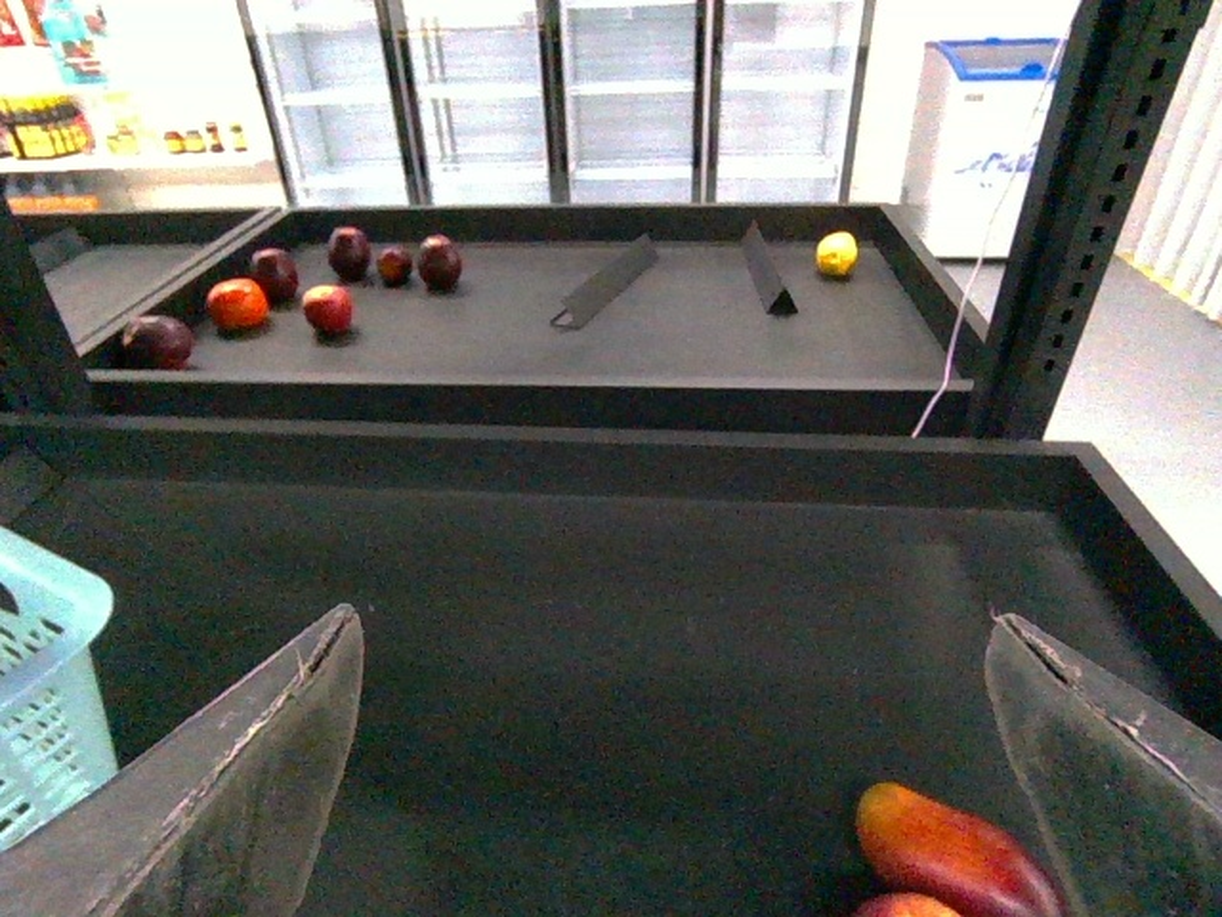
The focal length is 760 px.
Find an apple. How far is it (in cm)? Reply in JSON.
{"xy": [327, 308], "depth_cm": 113.9}
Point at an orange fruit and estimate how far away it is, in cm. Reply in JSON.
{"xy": [237, 302], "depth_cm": 116.4}
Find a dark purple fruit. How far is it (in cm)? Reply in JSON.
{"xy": [157, 342], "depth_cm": 102.5}
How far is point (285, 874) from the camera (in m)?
0.080
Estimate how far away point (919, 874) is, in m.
0.441
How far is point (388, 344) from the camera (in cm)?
111.9
